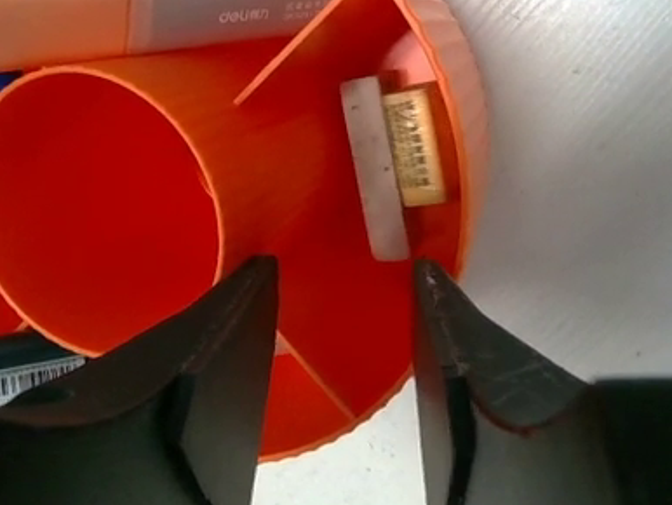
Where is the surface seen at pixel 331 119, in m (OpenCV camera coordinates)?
(-0.001, -0.036, 0.181)

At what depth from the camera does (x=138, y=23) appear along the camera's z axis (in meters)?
0.137

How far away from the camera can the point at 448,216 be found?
188 mm

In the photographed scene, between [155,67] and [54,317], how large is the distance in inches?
2.31

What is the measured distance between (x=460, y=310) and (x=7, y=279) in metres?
0.096

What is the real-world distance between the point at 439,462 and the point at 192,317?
0.042m

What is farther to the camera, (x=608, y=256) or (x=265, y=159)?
(x=608, y=256)

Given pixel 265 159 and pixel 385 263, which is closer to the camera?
pixel 265 159

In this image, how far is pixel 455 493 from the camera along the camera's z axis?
0.240 feet

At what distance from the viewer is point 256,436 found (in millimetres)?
128

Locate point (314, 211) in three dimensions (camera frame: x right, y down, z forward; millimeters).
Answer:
(-5, -11, 174)

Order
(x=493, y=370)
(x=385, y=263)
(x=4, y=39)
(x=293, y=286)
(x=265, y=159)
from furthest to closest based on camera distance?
(x=385, y=263)
(x=293, y=286)
(x=265, y=159)
(x=4, y=39)
(x=493, y=370)

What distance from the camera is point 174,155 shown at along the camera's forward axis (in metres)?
0.199

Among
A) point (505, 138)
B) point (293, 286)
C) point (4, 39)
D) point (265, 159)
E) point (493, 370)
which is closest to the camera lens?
point (493, 370)

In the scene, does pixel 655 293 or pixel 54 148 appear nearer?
pixel 54 148

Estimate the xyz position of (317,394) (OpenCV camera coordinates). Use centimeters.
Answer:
(-0.4, 3.6, 17.7)

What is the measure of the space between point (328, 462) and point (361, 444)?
0.059 ft

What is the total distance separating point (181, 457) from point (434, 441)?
0.118ft

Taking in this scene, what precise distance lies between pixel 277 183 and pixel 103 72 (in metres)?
0.043

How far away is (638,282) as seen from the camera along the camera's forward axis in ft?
0.740

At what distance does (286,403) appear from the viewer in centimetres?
18.1

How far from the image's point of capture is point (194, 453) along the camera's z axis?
0.085 m

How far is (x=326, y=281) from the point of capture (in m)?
0.182
